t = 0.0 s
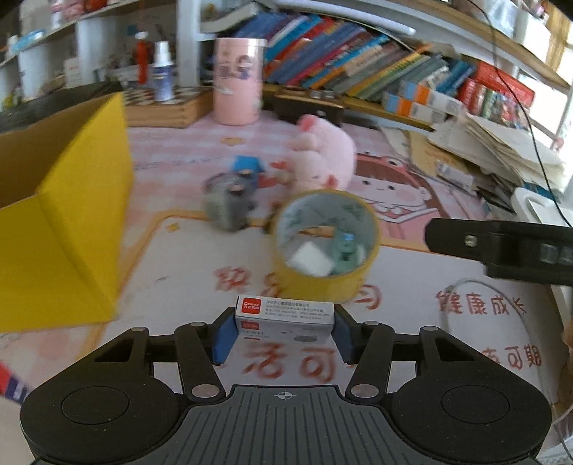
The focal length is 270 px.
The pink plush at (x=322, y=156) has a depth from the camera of 25 cm.
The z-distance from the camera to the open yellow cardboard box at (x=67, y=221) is 11 cm.
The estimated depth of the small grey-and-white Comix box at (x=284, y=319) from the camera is 12 cm.
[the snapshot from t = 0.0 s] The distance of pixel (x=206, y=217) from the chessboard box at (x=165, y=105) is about 28 cm.
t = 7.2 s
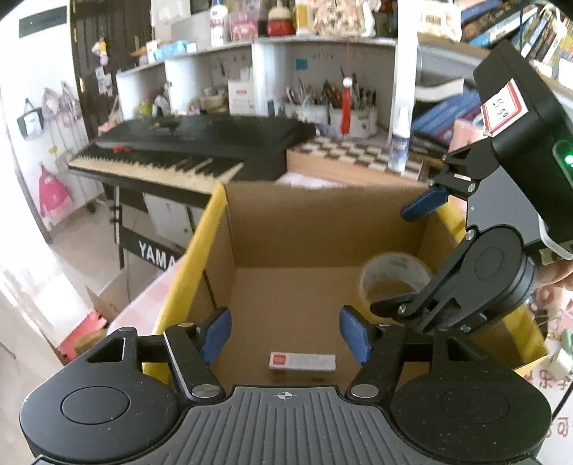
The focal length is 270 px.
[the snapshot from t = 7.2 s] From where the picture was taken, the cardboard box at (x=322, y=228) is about 29 cm away.
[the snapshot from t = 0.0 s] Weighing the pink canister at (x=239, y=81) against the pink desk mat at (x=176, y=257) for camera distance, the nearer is the pink desk mat.
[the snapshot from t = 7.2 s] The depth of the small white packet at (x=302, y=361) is 20 cm.
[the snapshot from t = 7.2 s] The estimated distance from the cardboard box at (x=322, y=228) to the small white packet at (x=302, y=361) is 14 cm.
